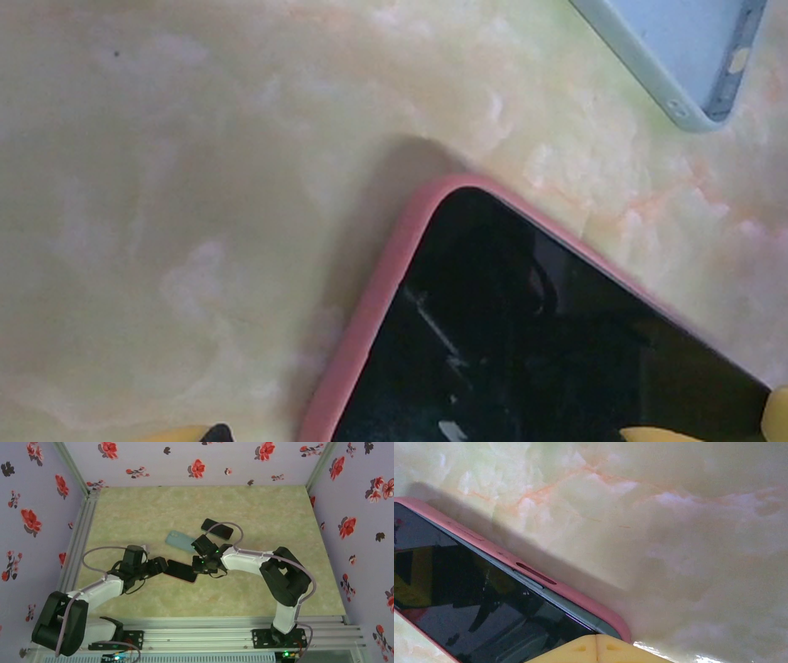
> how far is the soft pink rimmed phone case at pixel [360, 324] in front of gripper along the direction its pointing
1.4 inches
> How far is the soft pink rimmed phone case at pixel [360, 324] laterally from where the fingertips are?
Left 0.5 inches
